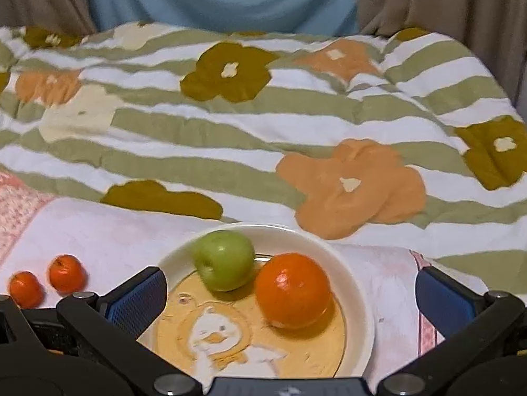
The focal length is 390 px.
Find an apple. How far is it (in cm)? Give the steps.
Position in the image: (226, 260)
Opposite edges: (215, 231), (235, 290)
Size in the image = √((235 − 215)² + (290 − 231)²) = 62 px
True size ≈ 5.4 cm
Distance from the camera = focal length × true size / size in the image = 390 × 5.4 / 62 = 34.0 cm
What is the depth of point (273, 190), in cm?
70.3
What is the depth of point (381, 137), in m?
0.796
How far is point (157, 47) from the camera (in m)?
1.138
